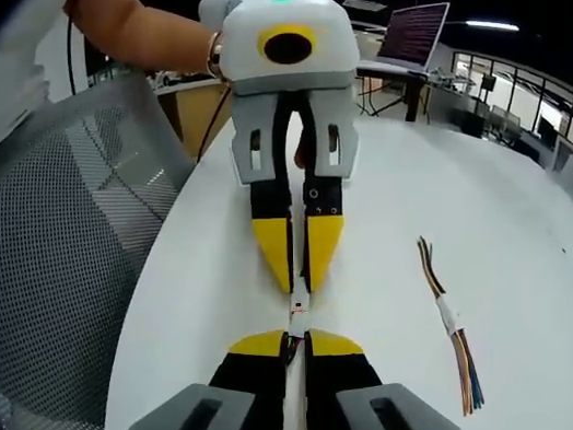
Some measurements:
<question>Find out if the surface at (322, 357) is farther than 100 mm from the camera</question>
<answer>No.</answer>
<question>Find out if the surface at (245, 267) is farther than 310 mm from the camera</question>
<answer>No.</answer>
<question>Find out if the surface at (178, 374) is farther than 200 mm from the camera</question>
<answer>No.</answer>
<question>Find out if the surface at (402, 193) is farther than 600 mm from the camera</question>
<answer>No.</answer>
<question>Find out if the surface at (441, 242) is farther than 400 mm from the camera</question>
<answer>No.</answer>
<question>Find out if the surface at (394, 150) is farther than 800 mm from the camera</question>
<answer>No.</answer>
